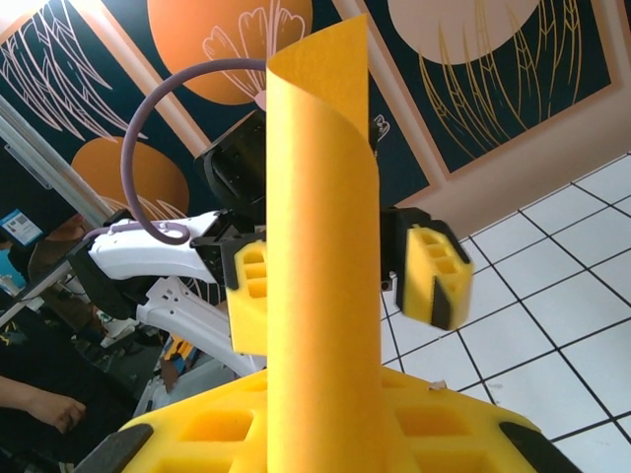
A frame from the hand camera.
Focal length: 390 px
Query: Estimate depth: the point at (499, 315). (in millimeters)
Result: 574 mm.
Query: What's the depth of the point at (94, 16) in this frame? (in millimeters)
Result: 624 mm.
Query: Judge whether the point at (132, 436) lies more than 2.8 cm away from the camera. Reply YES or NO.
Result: YES.
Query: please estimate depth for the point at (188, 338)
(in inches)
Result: 20.6 in.
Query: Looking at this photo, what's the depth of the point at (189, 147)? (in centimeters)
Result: 72.6 cm.
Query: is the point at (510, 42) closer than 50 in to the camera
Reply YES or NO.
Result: YES.
